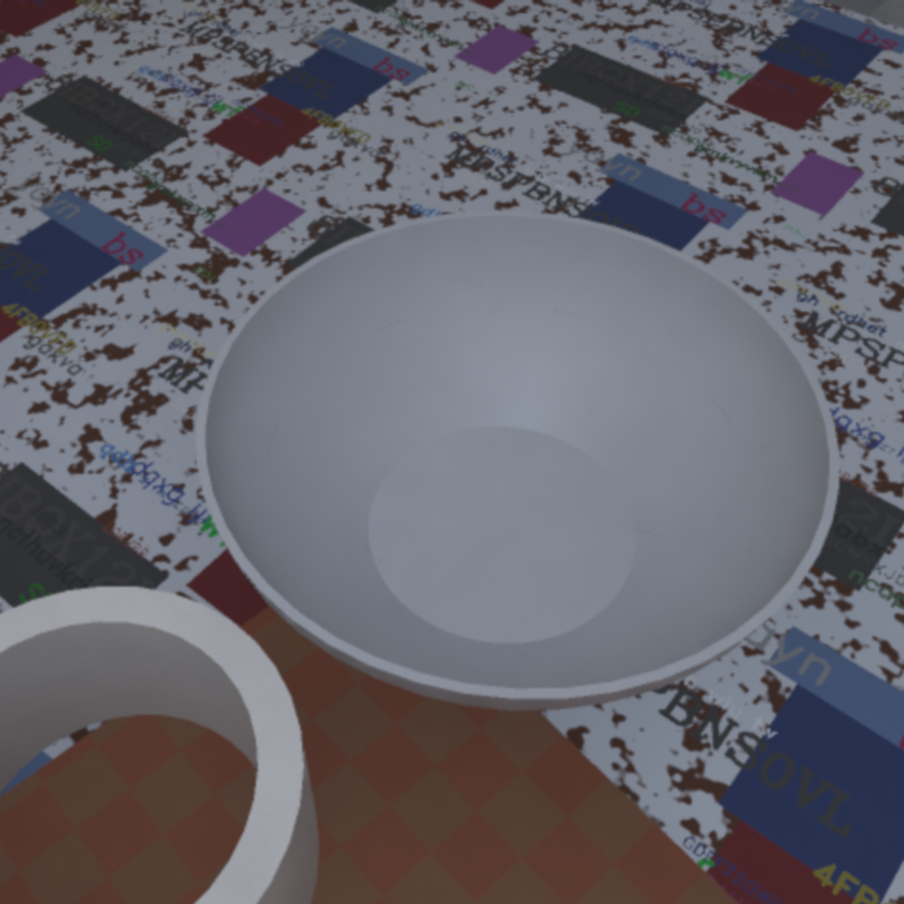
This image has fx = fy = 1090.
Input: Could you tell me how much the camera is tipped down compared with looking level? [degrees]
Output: 50°.
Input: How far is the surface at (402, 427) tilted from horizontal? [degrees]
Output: 37°.
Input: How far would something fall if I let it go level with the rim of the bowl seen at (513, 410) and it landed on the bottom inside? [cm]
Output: 5.1 cm.
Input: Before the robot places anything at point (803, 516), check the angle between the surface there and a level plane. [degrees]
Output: 69°.
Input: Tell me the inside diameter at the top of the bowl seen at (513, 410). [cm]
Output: 15.8 cm.
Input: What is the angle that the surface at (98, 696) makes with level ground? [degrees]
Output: 90°.
